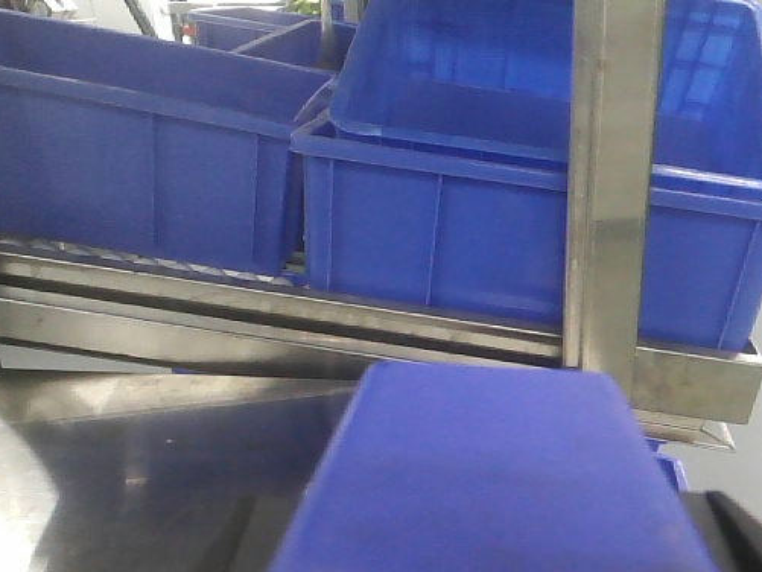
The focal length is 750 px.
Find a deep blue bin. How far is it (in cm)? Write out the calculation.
Position in the image: (492, 562)
Edge pixels: (280, 546), (703, 546)
Size in pixels = 703 − 280 = 423 px
True size ≈ 4.2 cm
Distance = focal length × true size / size in pixels = 750 × 4.2 / 423 = 7.4 cm
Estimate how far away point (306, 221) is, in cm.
71.8
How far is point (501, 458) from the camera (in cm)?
9.2
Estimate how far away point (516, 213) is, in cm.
69.3
